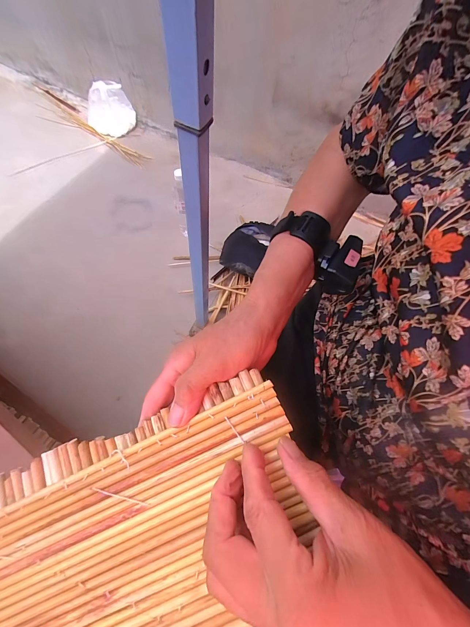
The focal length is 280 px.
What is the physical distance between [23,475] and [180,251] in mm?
762

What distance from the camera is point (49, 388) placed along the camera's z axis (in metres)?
0.784

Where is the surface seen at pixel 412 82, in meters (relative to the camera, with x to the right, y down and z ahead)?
(0.113, -0.147, 0.177)

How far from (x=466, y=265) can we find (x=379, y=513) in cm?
27.6

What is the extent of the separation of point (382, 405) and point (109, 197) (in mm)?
1079

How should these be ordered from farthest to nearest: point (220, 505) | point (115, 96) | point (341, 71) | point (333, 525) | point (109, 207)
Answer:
1. point (115, 96)
2. point (109, 207)
3. point (341, 71)
4. point (220, 505)
5. point (333, 525)

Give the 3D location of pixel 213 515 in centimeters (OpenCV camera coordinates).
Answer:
(-1.3, 12.1, 16.7)

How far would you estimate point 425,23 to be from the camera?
0.619 ft

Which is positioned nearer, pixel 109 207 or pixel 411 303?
pixel 411 303

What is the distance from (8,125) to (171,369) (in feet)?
5.332

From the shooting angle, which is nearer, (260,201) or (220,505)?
(220,505)

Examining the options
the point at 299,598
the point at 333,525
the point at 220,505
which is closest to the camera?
the point at 299,598

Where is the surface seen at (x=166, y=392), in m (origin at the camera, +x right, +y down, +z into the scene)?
(-0.058, 0.066, 0.233)

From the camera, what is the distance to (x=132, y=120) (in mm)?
1187

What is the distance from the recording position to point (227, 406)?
0.218 meters

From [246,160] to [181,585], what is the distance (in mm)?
1212

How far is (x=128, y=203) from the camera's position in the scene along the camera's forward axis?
100.6 centimetres

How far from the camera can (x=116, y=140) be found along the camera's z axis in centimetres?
116.4

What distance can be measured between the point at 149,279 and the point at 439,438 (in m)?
0.866

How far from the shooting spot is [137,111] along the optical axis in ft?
3.850

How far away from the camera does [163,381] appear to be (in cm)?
23.4

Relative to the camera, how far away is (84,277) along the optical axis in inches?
36.28

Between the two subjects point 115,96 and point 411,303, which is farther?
point 115,96
